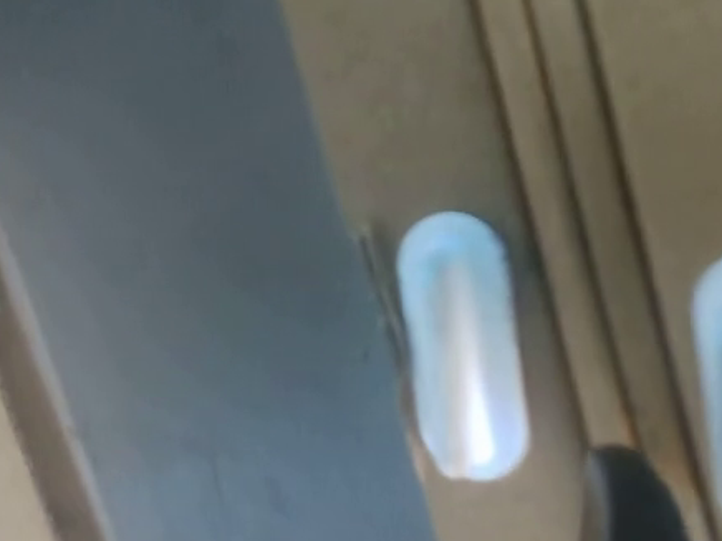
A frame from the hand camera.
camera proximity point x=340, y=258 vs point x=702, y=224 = point x=702, y=224
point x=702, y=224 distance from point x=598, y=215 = 1.5 cm
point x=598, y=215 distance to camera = 13.6 cm
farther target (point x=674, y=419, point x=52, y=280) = point x=52, y=280
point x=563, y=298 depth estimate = 14.1 cm
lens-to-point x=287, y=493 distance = 17.8 cm
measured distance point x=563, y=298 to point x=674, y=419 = 2.2 cm
